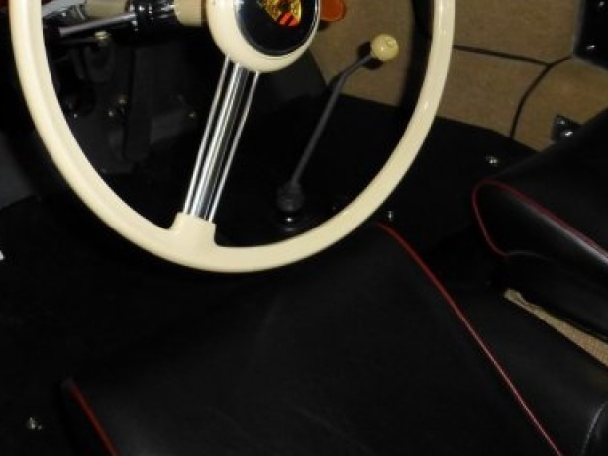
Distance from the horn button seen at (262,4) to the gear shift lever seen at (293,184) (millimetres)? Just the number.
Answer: 709
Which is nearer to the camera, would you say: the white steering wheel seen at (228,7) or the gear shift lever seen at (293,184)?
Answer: white steering wheel
